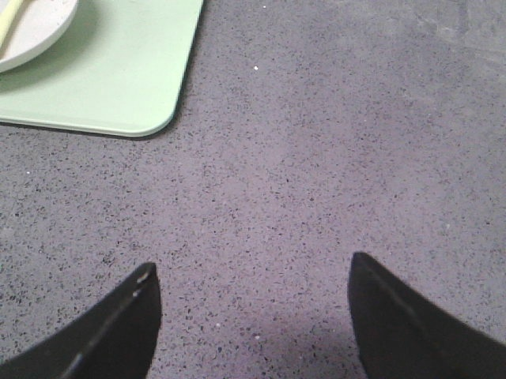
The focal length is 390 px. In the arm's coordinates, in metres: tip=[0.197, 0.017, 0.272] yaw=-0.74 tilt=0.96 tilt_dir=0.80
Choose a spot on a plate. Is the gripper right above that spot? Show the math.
Plate: at (41, 21)
Going straight down, the gripper lands at: (251, 375)
Offset right in the image: about -0.210 m
Offset up in the image: about 0.324 m
Image right, in the arm's axes = (cos(yaw), sin(yaw)) = (cos(-0.74), sin(-0.74)) = (0.738, -0.674)
Image up, in the arm's axes = (-sin(yaw), cos(yaw)) = (0.674, 0.738)
Move = offset right * image right + offset up * image up = -0.210 * (0.738, -0.674) + 0.324 * (0.674, 0.738) = (0.063, 0.381) m
New position = tip + move = (0.197, 0.017) + (0.063, 0.381) = (0.260, 0.398) m
Length of the move = sqrt(0.063^2 + 0.381^2) = 0.386 m
Lined up (within 0.02 m)? 0.386 >= 0.02, so no
